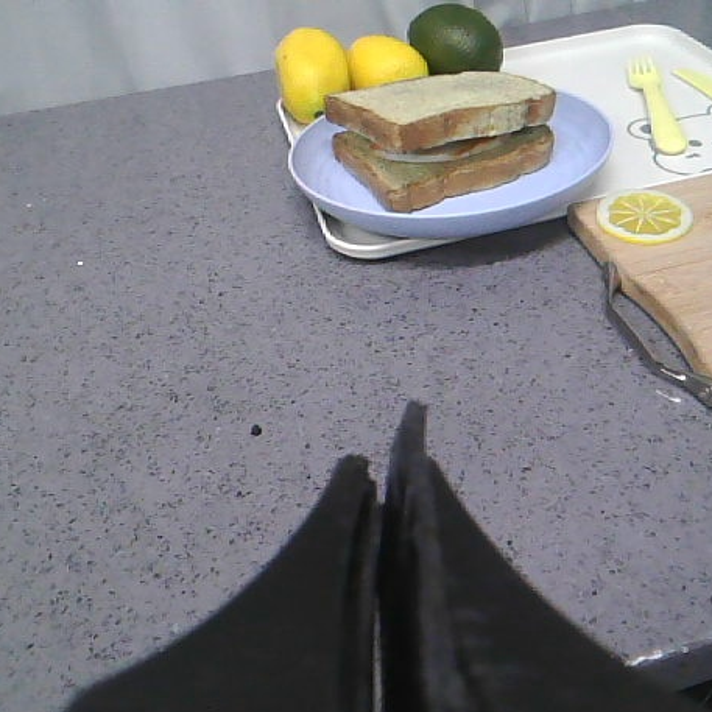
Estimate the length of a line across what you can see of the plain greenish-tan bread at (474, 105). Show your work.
Actual size ≈ 14.3 cm
Edges: (345, 127), (555, 92)
Size in pixels = √((555 - 345)² + (127 - 92)²) = 213 px
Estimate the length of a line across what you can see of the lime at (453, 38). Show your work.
Actual size ≈ 7.5 cm
Edges: (409, 42), (499, 35)
Size in pixels = √((499 - 409)² + (42 - 35)²) = 90 px
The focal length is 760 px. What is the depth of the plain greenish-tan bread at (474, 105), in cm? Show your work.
Depth = focal length × actual size / size in pixels = 760 × 14.3 / 213 = 51.0 cm
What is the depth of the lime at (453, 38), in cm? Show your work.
Depth = focal length × actual size / size in pixels = 760 × 7.5 / 90 = 63.3 cm
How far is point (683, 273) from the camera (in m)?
0.435
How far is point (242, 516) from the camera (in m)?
0.354
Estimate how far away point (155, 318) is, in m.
0.470
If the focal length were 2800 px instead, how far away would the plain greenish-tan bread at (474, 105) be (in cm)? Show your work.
Depth = focal length × actual size / size in pixels = 2800 × 14.3 / 213 = 188.0 cm
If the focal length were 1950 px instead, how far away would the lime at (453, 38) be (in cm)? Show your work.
Depth = focal length × actual size / size in pixels = 1950 × 7.5 / 90 = 162.5 cm
